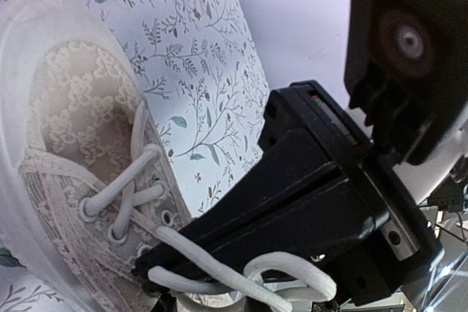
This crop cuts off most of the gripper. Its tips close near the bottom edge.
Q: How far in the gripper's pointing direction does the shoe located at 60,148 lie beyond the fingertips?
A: Close to 2.9 centimetres.
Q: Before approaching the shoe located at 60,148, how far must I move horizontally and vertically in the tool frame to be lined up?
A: Move 6.1 centimetres to the left and 5.2 centimetres up.
